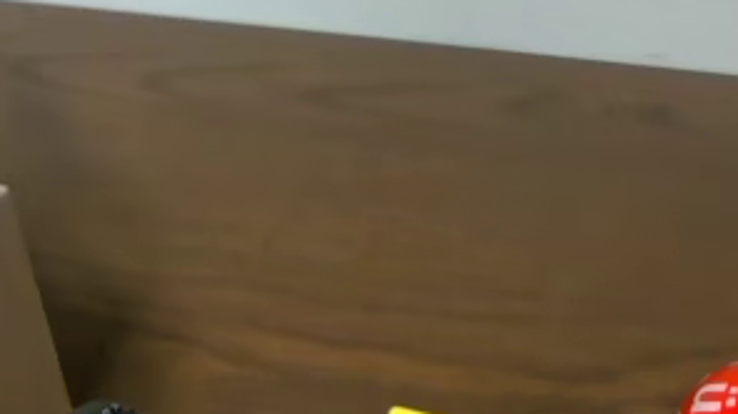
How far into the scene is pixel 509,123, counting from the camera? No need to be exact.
51cm
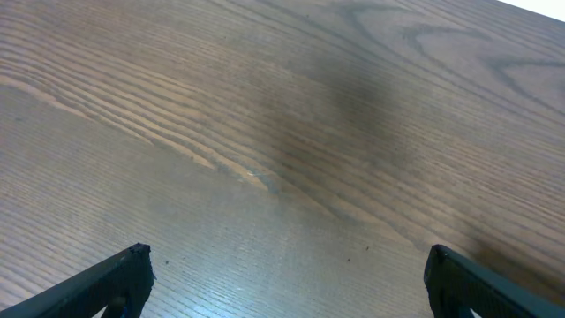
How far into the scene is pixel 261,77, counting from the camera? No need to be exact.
34cm
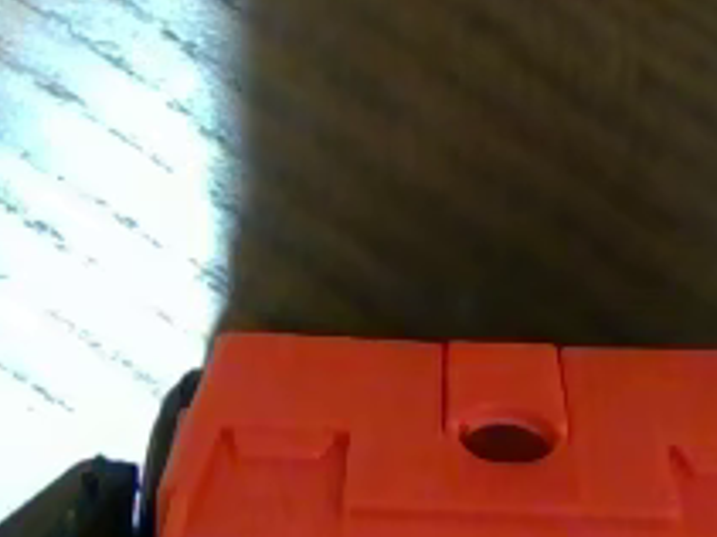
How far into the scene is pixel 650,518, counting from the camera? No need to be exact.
8cm
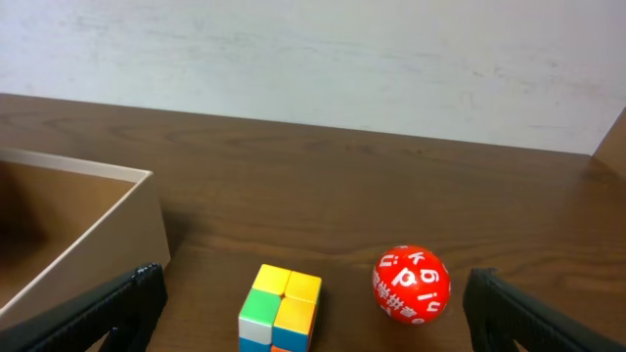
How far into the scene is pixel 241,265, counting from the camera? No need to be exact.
31cm
